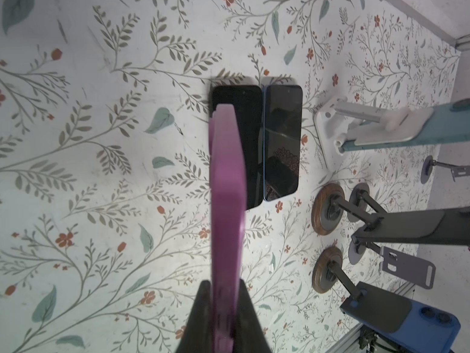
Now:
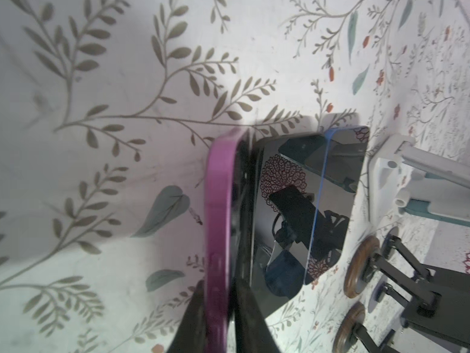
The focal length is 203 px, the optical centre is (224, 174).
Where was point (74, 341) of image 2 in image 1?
[117, 183]
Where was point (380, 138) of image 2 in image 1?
[322, 99]
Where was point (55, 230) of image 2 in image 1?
[110, 119]
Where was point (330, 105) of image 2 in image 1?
[267, 70]
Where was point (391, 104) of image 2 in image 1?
[327, 74]
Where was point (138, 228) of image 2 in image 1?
[147, 128]
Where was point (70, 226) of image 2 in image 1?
[116, 118]
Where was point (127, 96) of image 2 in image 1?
[140, 59]
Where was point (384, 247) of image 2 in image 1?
[353, 198]
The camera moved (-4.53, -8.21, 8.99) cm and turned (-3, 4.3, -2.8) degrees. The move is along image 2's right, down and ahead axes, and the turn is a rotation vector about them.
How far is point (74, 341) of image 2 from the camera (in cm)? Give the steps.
Same point in image 1: (117, 183)
Lens distortion: small, but non-square pixels can throw off triangulation
Estimated depth ≈ 9.7 cm
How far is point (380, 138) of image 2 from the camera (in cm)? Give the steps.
Same point in image 1: (322, 99)
Lens distortion: small
Corrected for the turn = (322, 99) rotated by (3, -4.3, 2.8) degrees = (309, 94)
Shift in x = 309 - 380 = -71 px
Pixels from centre = 309 - 224 = 85 px
Depth = (focal length · move right - pixels from centre · move ahead) / shift = (203 · (-4.53) - 85 · 8.99) / (-71) = (-919.59 - 764.15) / (-71) = -1683.74 / (-71) = 23.7 cm
